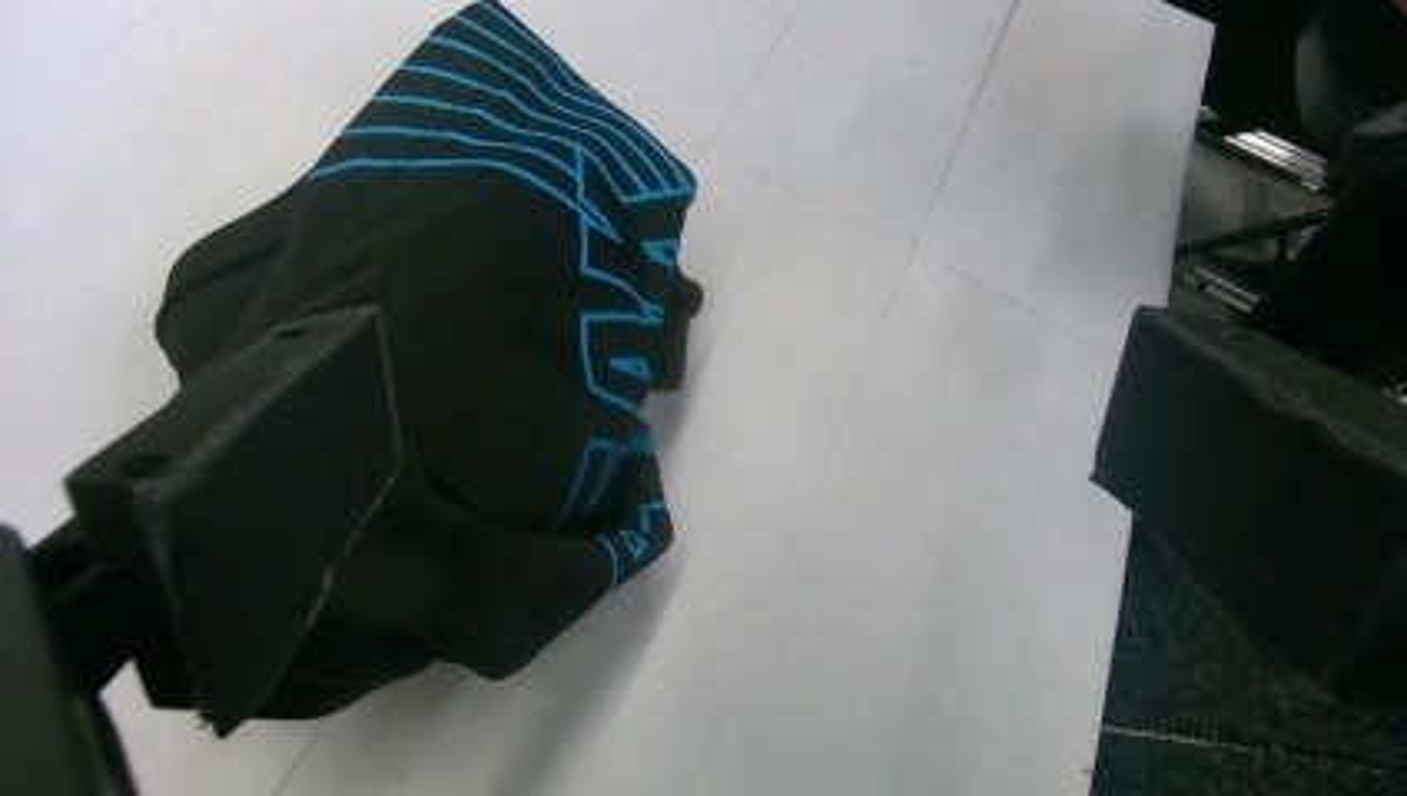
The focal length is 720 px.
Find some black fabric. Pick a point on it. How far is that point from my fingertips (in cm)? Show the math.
Where the fingertips would meet: at (735, 367), depth ≈ 10.8 cm
Black fabric: at (482, 213), depth ≈ 16.0 cm
Ahead = object depth − fingertip depth = 16.0 − 10.8 = 5.2 cm
Right of the fingertips ≈ -5.4 cm
Down from the fingertips ≈ -3.6 cm
Distance = √(ahead² + right² + down²) = √(5.2² + (-5.4)² + (-3.6)²) = 8.3 cm
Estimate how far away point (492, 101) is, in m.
0.183
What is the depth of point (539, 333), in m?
0.156
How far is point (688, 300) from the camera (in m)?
0.213
